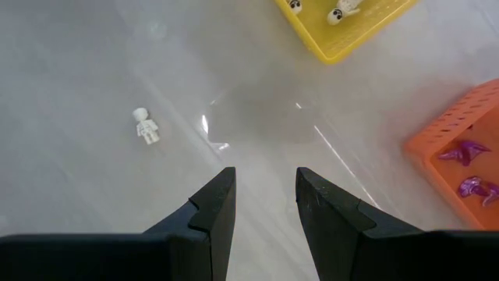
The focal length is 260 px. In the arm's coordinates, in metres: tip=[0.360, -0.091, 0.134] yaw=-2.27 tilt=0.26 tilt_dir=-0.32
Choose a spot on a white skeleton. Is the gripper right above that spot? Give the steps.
White skeleton: at (148, 128)
Going straight down, the gripper lands at: (273, 141)
Error right in the picture ≈ -0.116 m
Error up in the picture ≈ 0.014 m
Picture right, in the arm's axes = (cos(yaw), sin(yaw)) = (cos(-2.27), sin(-2.27)) = (-0.644, -0.765)
Picture up, in the arm's axes = (-sin(yaw), cos(yaw)) = (0.765, -0.644)
Move = error right · picture right + error up · picture up = -0.116 · (-0.644, -0.765) + 0.014 · (0.765, -0.644) = (0.085, 0.080) m
Goal = tip + move = (0.360, -0.091) + (0.085, 0.080) = (0.445, -0.011) m
Length of the move = √(0.085² + 0.080²) = 0.117 m
Lined up (within 0.02 m)? 0.117 ≥ 0.02, so no
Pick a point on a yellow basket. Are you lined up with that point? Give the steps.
Yellow basket: at (323, 37)
Going straight down, the gripper lands at: (273, 141)
Error right in the picture ≈ 0.042 m
Error up in the picture ≈ 0.093 m
Picture right, in the arm's axes = (cos(yaw), sin(yaw)) = (cos(-2.27), sin(-2.27)) = (-0.644, -0.765)
Picture up, in the arm's axes = (-sin(yaw), cos(yaw)) = (0.765, -0.644)
Move = error right · picture right + error up · picture up = 0.042 · (-0.644, -0.765) + 0.093 · (0.765, -0.644) = (0.044, -0.092) m
Goal = tip + move = (0.360, -0.091) + (0.044, -0.092) = (0.404, -0.183) m
Length of the move = √(0.044² + (-0.092)²) = 0.102 m
Lined up (within 0.02 m)? 0.102 ≥ 0.02, so no
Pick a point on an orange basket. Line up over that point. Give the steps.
Orange basket: at (473, 112)
Going straight down, the gripper lands at: (273, 141)
Error right in the picture ≈ 0.148 m
Error up in the picture ≈ 0.030 m
Picture right, in the arm's axes = (cos(yaw), sin(yaw)) = (cos(-2.27), sin(-2.27)) = (-0.644, -0.765)
Picture up, in the arm's axes = (-sin(yaw), cos(yaw)) = (0.765, -0.644)
Move = error right · picture right + error up · picture up = 0.148 · (-0.644, -0.765) + 0.030 · (0.765, -0.644) = (-0.072, -0.133) m
Goal = tip + move = (0.360, -0.091) + (-0.072, -0.133) = (0.288, -0.224) m
Length of the move = √((-0.072)² + (-0.133)²) = 0.151 m
Lined up before moving (within 0.02 m)? 0.151 ≥ 0.02, so no
